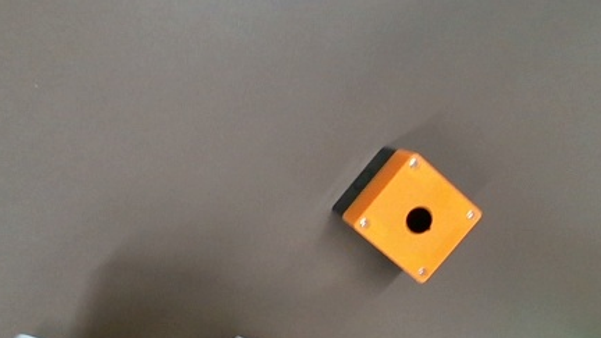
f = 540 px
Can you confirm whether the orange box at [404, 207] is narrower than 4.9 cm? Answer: nope
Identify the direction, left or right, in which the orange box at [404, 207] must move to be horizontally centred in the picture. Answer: left
